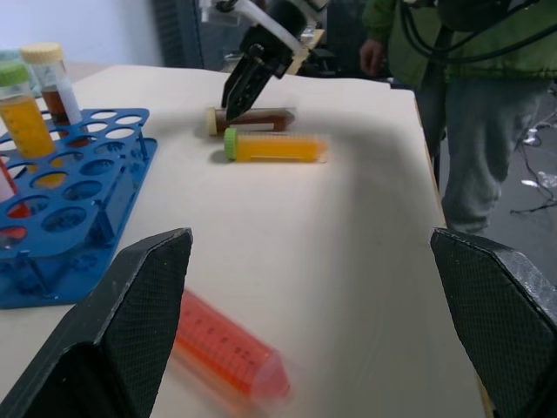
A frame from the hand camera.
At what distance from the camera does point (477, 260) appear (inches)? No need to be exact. 3 inches
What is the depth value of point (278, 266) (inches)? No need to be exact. 10 inches
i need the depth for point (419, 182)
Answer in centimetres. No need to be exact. 34 centimetres
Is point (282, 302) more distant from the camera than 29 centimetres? nope
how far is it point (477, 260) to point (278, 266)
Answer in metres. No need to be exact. 0.18 metres
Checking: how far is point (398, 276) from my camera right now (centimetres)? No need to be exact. 24 centimetres
